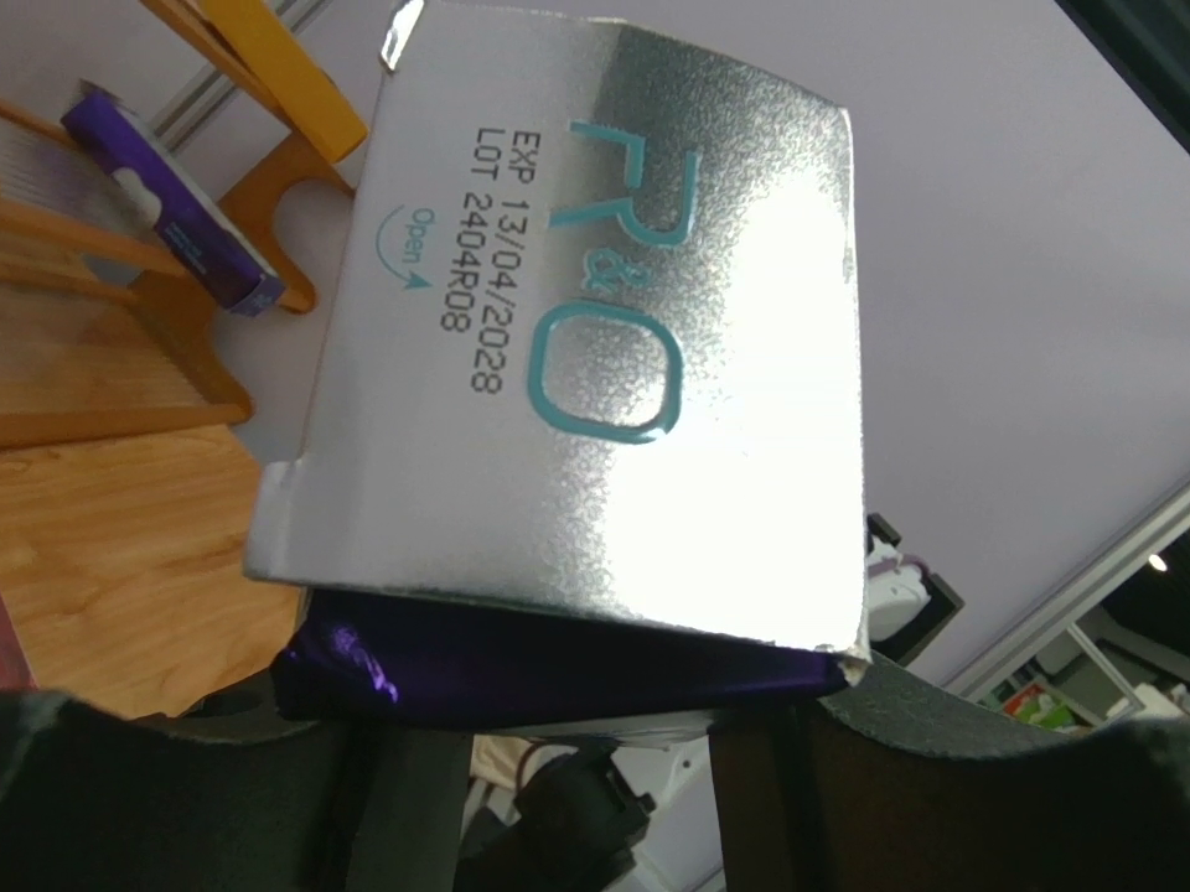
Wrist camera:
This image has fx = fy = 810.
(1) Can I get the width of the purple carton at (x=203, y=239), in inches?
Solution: Around 1.8 inches
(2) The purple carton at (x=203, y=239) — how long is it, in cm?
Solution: Around 20.7 centimetres
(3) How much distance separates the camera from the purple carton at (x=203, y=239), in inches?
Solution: Around 23.6 inches
